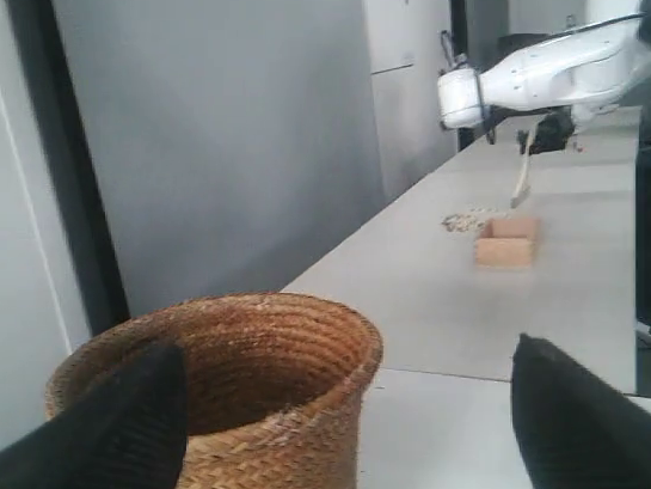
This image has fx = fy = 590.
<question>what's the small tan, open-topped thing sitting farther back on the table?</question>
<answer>it looks like a small box.</answer>
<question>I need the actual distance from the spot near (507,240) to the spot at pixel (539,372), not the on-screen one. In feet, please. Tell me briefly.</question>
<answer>Looks like 3.8 ft.</answer>
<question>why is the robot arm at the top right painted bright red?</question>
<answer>it isn't red, the arm at the top right is white.</answer>
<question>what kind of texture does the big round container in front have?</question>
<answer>a coarse woven texture</answer>
